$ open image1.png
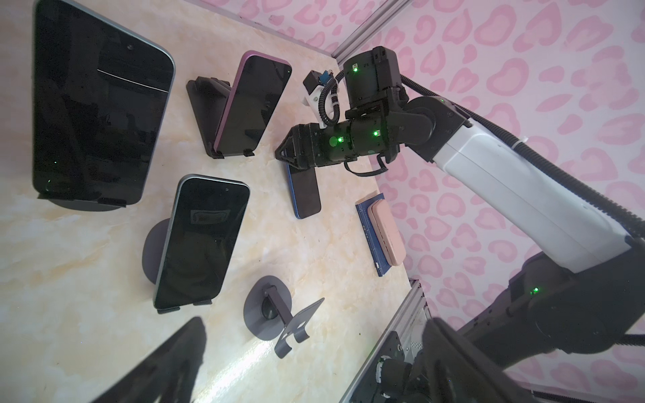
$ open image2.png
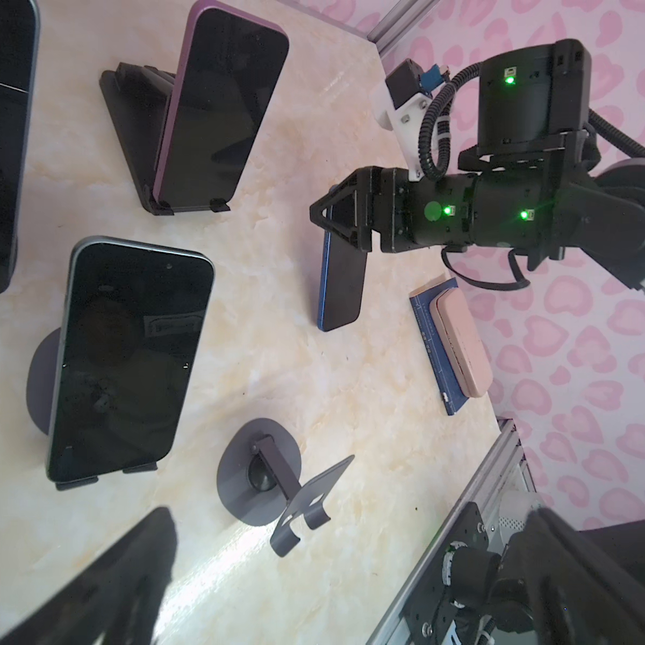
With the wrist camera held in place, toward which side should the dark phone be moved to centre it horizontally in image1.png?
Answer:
right
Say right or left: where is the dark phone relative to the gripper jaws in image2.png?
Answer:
left
